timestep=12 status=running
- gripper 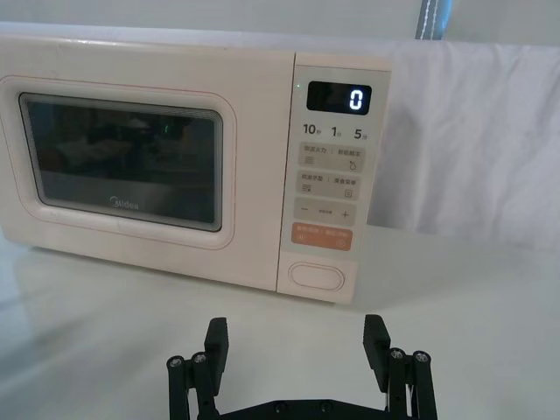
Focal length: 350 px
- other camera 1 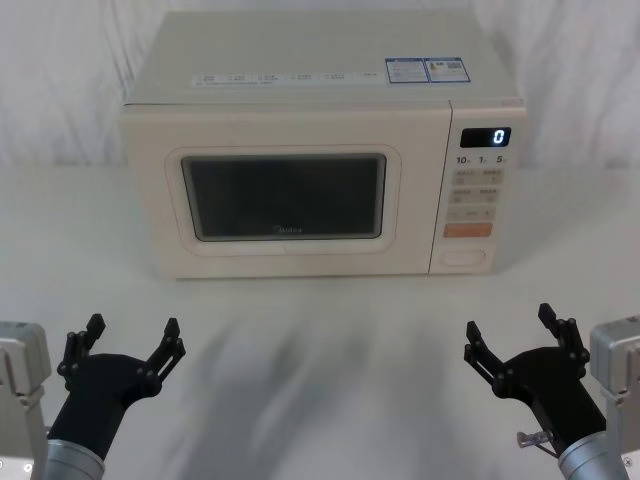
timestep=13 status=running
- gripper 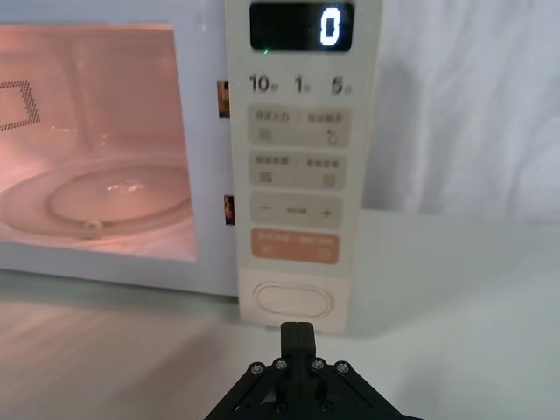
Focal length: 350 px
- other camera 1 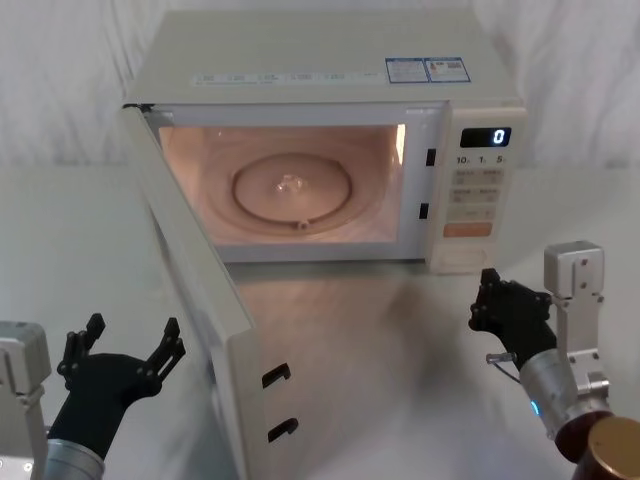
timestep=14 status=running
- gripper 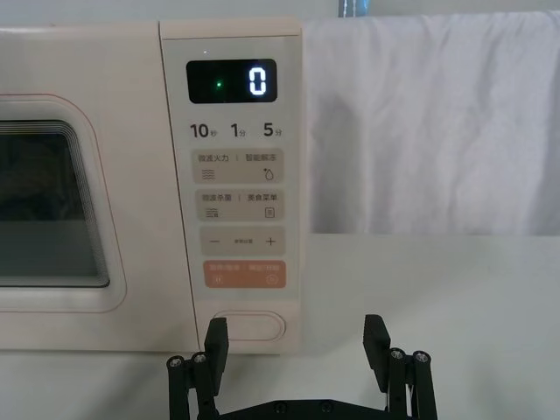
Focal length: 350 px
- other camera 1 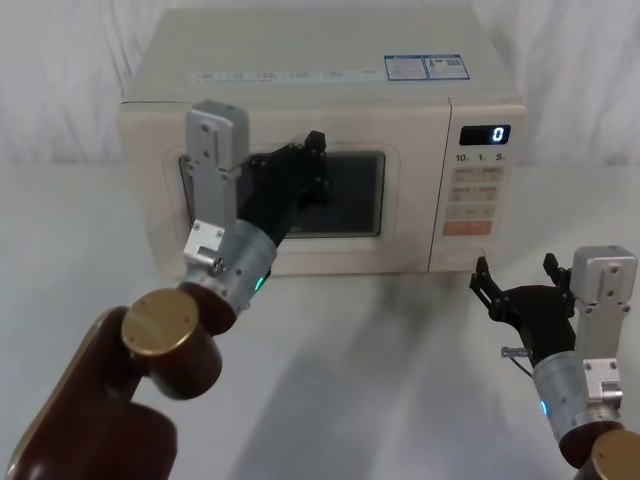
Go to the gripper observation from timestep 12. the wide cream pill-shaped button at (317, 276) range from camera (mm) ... 352
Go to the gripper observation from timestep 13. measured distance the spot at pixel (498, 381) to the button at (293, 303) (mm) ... 155
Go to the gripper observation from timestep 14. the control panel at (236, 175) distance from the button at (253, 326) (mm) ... 119
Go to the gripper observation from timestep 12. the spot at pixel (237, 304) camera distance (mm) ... 368
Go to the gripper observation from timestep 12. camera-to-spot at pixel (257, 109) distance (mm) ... 304
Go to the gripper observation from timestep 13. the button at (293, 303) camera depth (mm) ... 250
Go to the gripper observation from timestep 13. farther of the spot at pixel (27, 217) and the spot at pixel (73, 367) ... spot at pixel (27, 217)
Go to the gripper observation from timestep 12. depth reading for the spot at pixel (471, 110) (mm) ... 567
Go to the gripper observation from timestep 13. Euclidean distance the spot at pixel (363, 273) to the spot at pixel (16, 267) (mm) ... 335
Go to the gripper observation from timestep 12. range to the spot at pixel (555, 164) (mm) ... 562
